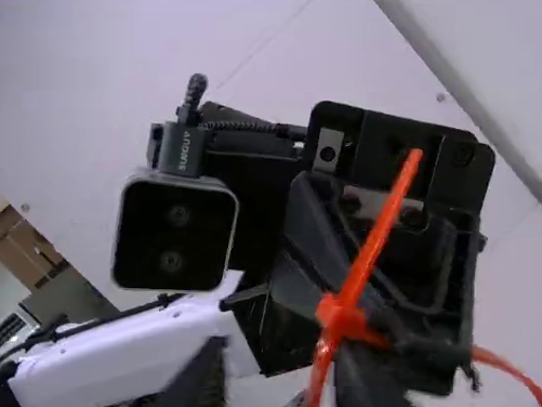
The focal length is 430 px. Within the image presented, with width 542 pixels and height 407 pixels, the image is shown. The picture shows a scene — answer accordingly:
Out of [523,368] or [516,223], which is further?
[516,223]

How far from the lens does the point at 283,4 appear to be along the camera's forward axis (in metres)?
0.779

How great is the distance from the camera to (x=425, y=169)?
147 mm

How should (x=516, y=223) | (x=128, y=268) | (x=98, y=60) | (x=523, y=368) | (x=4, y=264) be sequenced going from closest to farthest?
(x=128, y=268), (x=523, y=368), (x=98, y=60), (x=516, y=223), (x=4, y=264)

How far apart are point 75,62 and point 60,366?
65.7 centimetres

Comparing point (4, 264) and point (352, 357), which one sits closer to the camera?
point (352, 357)

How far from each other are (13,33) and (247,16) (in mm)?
429

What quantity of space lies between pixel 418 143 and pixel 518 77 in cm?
63.3

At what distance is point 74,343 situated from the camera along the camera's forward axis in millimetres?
305

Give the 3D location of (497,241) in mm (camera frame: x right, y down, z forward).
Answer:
(463, 78, 853)

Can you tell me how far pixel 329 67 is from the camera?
79.9cm

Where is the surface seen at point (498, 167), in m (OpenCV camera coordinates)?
(0.455, -0.073, 0.834)

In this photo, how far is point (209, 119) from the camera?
220 mm

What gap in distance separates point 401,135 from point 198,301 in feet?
0.611

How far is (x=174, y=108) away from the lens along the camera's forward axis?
2.638ft

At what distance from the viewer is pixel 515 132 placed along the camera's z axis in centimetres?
78.4

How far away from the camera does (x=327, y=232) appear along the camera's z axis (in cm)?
11.8
